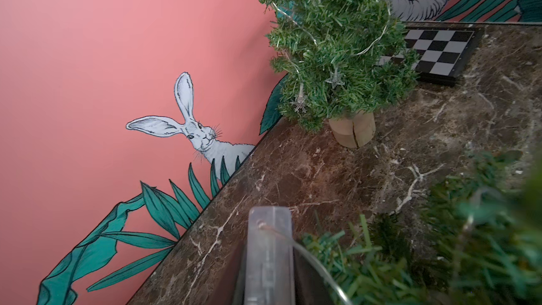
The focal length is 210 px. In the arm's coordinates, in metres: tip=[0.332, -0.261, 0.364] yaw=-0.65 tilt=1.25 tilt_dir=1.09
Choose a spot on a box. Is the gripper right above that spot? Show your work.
Box: at (268, 261)
Spot straight below the gripper: (269, 251)
Error right in the picture ~ 0.008 m
Error up in the picture ~ -0.008 m
Picture right, in the arm's axes = (cos(yaw), sin(yaw)) = (cos(-0.65), sin(-0.65)) = (0.796, -0.605)
Picture up, in the arm's axes = (-sin(yaw), cos(yaw)) = (0.605, 0.796)
Move = error right * picture right + error up * picture up = 0.008 * (0.796, -0.605) + (-0.008) * (0.605, 0.796) = (0.002, -0.011) m
Target = tip + move = (0.332, -0.261) + (0.002, -0.011) = (0.334, -0.272) m
Distance to move = sqrt(0.002**2 + (-0.011)**2) = 0.011 m
Lined up (within 0.02 m)? 0.011 < 0.02, so yes
